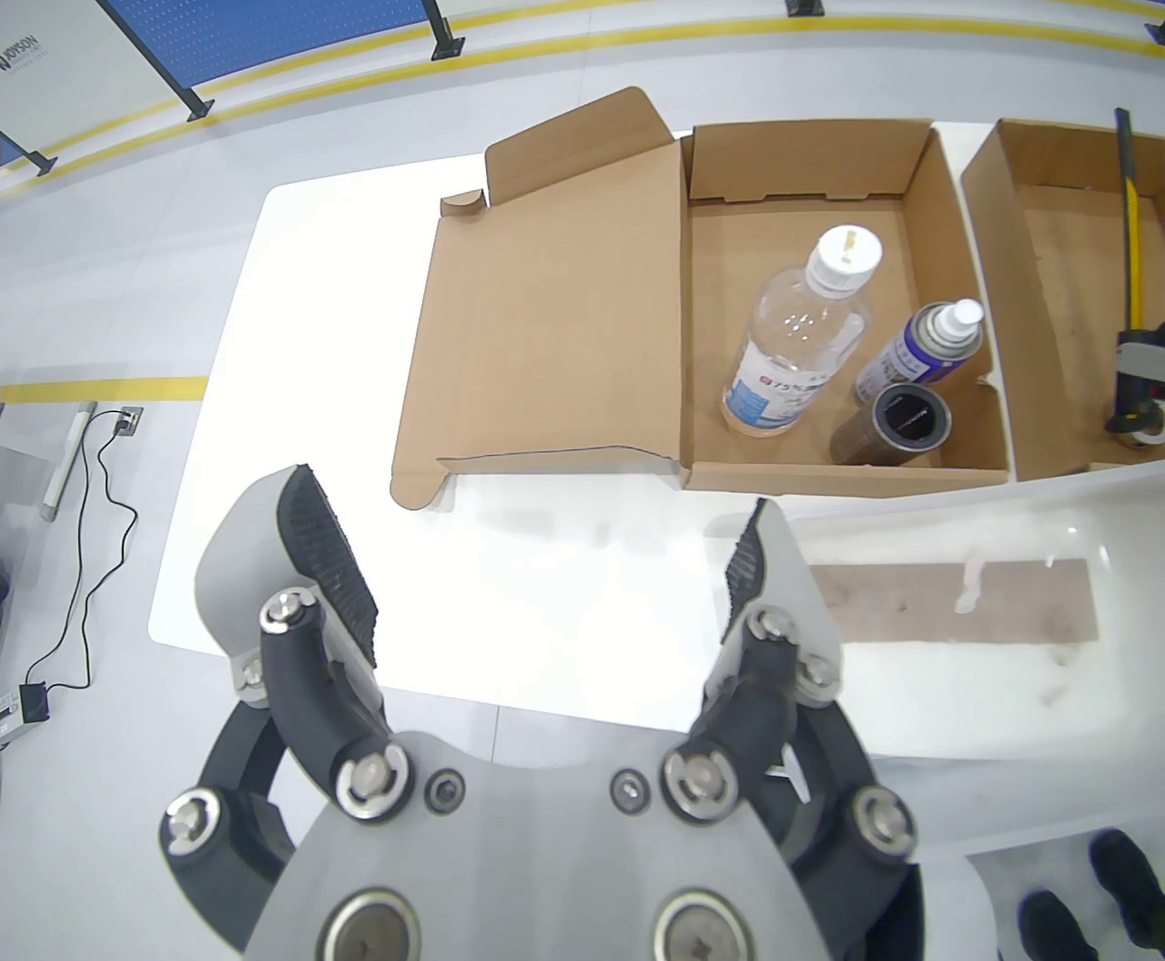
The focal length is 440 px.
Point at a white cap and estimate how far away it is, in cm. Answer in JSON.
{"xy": [847, 255], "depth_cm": 20.2}
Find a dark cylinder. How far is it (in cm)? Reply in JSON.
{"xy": [904, 421], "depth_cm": 29.7}
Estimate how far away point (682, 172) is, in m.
0.378
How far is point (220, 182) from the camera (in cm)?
185.8
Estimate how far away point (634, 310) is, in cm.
35.9
